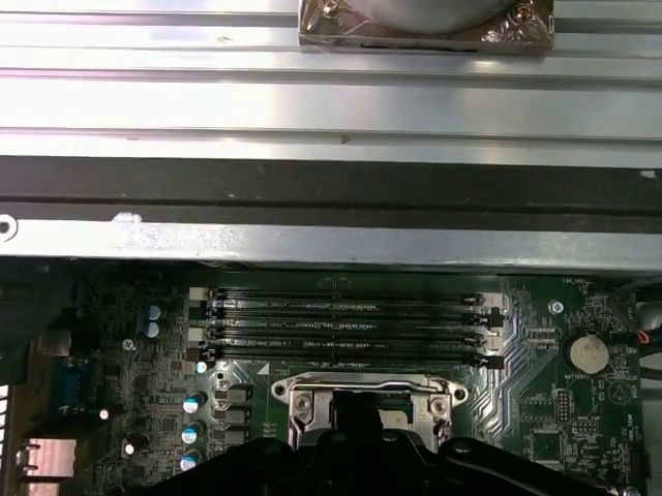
1. What's the distance from my viewpoint to the case wall at <332, 243>?
2.9 in
2. Estimate the camera's range to the point at <409, 137>.
10.1 in
3. From the camera, how far is the point at <589, 253>?
2.9 in
4. How far is the case wall at <332, 243> located from the point at <409, 137>?
8.0 in
5. the point at <417, 461> further than 2 in from cam
yep
6. Give the depth of the point at <223, 331> relative to the camera.
8.5 in
7. Estimate the true distance between the point at <212, 453> and the point at <210, 96>.
8.2 in
8. distance from camera to the point at <208, 249>?
2.9 in
